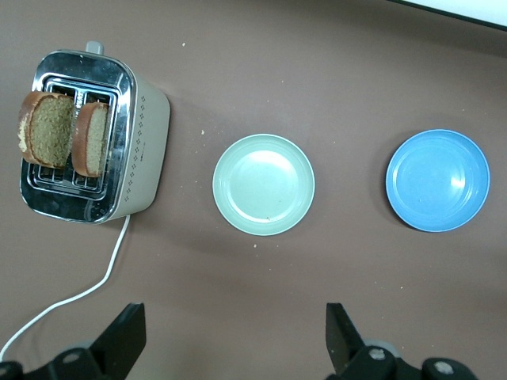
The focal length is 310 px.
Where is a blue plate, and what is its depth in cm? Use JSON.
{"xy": [437, 178], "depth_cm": 60.5}
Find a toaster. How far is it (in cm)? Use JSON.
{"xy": [87, 75], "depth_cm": 43.7}
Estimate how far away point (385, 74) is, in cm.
60.4
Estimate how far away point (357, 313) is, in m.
0.637
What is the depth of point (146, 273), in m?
0.643
